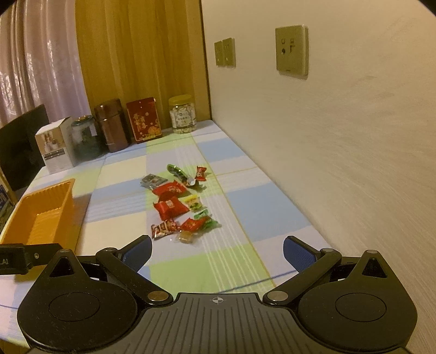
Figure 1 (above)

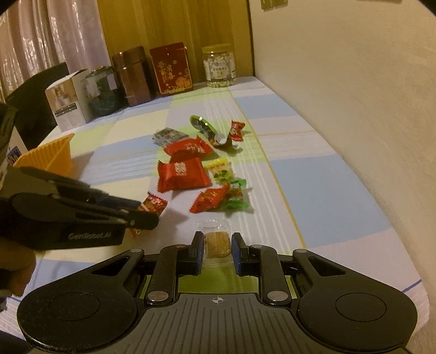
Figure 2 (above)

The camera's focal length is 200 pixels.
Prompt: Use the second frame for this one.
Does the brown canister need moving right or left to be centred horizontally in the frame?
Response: right

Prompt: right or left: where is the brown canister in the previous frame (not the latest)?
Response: left

